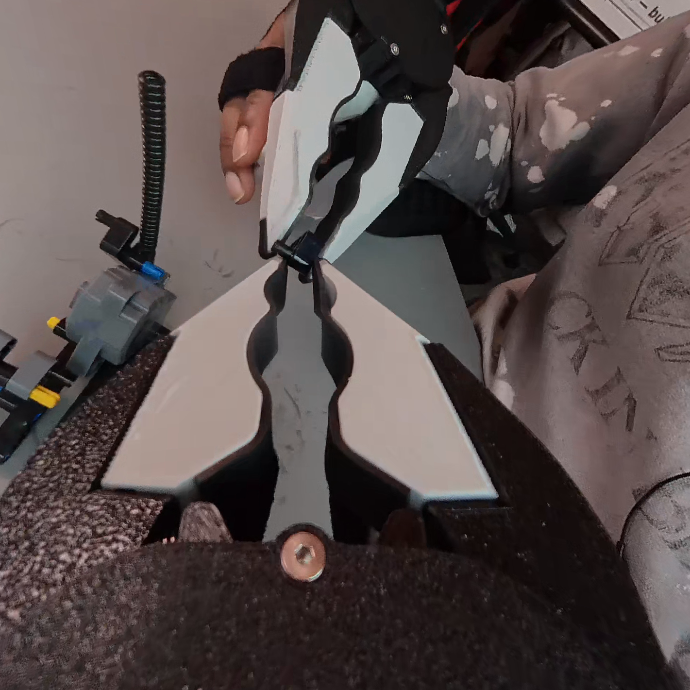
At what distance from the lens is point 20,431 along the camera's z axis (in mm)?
135

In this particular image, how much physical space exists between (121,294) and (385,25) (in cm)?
16.3

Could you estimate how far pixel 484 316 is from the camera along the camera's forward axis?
0.341 meters

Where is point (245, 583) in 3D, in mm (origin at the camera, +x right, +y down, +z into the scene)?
(-13, 29, 51)

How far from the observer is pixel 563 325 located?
28.1 centimetres

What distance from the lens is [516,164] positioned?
1.203 feet

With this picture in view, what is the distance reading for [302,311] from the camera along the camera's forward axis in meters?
0.245

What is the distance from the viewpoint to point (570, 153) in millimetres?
337

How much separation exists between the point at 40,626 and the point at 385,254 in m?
0.299

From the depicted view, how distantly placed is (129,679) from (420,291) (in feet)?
0.975

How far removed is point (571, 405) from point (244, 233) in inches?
9.07

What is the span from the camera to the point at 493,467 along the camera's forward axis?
0.241 ft

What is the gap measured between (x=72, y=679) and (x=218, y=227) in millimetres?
231

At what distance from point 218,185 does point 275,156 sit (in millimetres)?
129

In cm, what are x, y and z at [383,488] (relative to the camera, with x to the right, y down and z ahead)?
(0.6, 2.3, 7.1)

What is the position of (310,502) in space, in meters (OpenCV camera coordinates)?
(-0.018, 0.073, 0.196)

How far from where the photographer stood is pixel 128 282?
0.136 meters

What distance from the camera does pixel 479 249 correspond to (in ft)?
1.439
